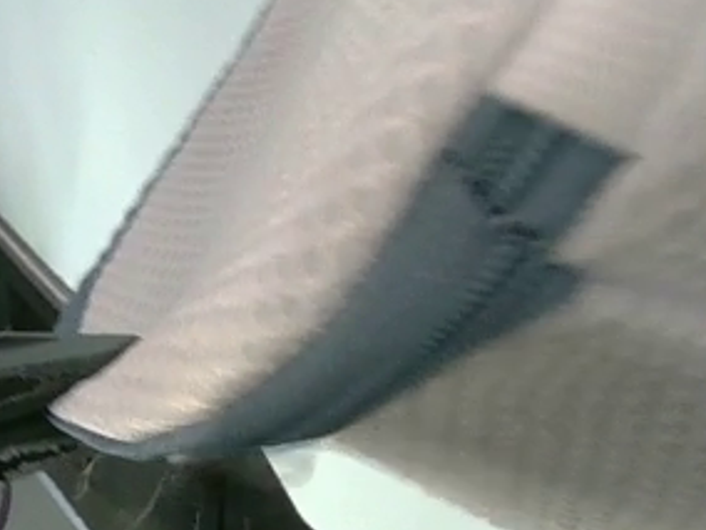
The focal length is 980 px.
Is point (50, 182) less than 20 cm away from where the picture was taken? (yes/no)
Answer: no
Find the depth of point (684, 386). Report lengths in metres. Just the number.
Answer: 0.132
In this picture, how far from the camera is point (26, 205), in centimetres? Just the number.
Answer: 49.4
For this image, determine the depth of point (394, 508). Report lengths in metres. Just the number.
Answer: 0.345
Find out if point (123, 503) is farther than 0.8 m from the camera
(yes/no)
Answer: no
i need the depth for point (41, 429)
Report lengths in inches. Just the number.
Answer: 5.7
